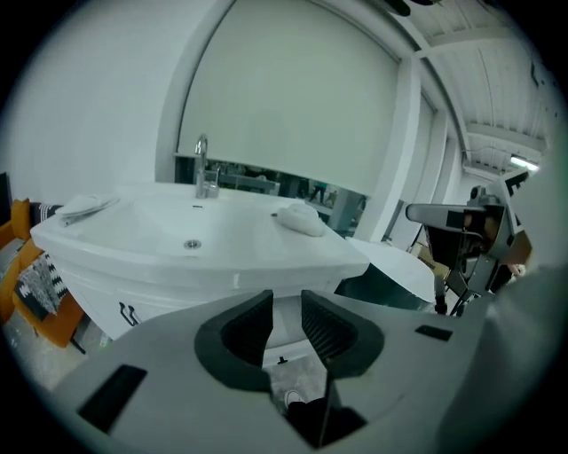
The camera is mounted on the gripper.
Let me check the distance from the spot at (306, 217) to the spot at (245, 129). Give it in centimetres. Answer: roughly 62.0 centimeters
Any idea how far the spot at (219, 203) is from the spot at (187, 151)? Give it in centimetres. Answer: roughly 41.8 centimeters
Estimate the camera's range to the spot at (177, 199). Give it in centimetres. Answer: roughly 46.8 centimeters
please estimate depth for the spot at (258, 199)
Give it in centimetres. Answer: roughly 63.4 centimeters
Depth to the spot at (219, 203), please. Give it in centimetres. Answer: roughly 53.7 centimeters
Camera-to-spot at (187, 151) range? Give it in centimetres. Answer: roughly 59.1 centimeters
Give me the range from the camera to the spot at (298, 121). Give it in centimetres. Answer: roughly 69.6 centimeters
